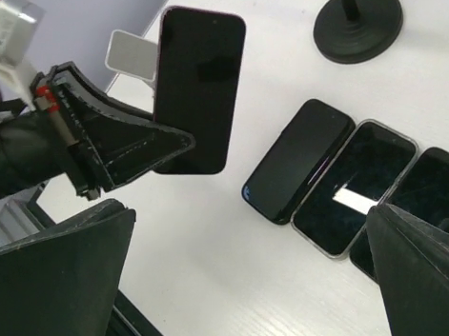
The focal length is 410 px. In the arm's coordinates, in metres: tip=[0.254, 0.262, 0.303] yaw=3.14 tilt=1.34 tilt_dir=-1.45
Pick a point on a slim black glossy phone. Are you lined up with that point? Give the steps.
Slim black glossy phone: at (372, 161)
Spot straight below the gripper: (398, 296)
Gap right in the picture: about -0.006 m
Gap up in the picture: about 0.139 m
Picture right, in the arm's axes = (cos(yaw), sin(yaw)) = (cos(3.14), sin(3.14)) = (-1.000, 0.002)
Picture up, in the arm's axes = (-sin(yaw), cos(yaw)) = (-0.002, -1.000)
Move = gap right * picture right + gap up * picture up = -0.006 * (-1.000, 0.002) + 0.139 * (-0.002, -1.000) = (0.006, -0.139) m
New position = tip + move = (0.254, 0.262) + (0.006, -0.139) = (0.260, 0.123) m
Distance to move = sqrt(0.006^2 + (-0.139)^2) = 0.139 m
Lined up (within 0.02 m)? 0.139 >= 0.02, so no
